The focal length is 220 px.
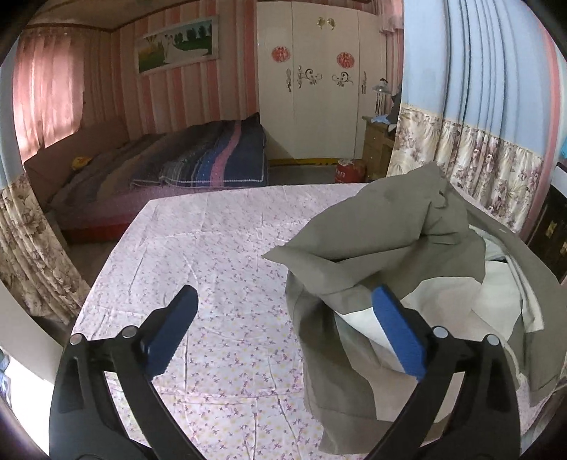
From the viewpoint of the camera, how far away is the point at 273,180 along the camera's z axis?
92.43 inches

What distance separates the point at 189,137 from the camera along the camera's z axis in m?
2.063

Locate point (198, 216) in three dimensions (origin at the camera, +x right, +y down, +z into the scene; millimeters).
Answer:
(-194, -23, 470)

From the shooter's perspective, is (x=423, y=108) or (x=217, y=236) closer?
(x=217, y=236)

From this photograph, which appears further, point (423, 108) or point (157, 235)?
point (423, 108)

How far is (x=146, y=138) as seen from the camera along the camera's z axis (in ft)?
8.062

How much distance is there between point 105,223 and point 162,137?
151.3 cm

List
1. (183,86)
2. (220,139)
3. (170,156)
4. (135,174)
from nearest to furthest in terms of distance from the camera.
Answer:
(135,174) < (170,156) < (220,139) < (183,86)

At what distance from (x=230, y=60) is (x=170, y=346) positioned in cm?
331.6

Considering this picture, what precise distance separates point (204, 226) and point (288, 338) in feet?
0.964

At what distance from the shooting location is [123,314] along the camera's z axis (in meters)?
0.253

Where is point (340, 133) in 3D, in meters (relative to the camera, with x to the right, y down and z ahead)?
(0.715, -1.180, 2.534)

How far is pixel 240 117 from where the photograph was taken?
2849 mm

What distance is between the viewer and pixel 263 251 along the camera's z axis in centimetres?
37.9

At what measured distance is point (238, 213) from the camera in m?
0.480

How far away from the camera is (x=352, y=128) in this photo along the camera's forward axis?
2493 millimetres

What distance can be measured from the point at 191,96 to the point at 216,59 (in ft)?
2.156
